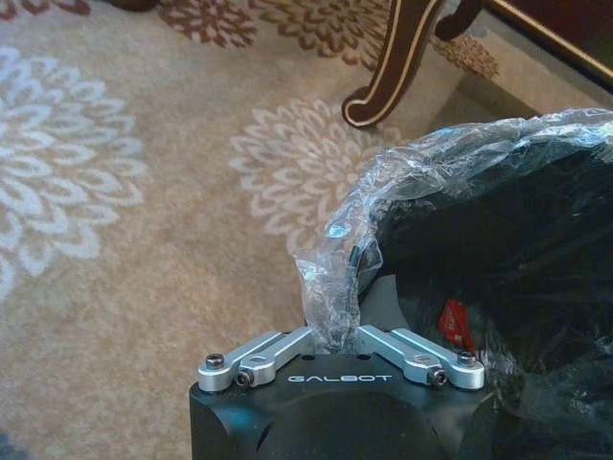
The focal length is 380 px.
(1) Compare the depth of the surface at 295,165 and the surface at 24,292. Which is farther? Answer in a sentence.
Solution: Of the pair the surface at 295,165 and the surface at 24,292, the one farther out is the surface at 295,165.
(2) I need to know: is the surface at 514,58 over 110 cm from the camera?
Solution: yep
(3) How far away does the surface at 253,319 sit from the point where this was shot (cm)? Answer in a sentence.
Solution: In camera coordinates, the surface at 253,319 has a depth of 49 cm.
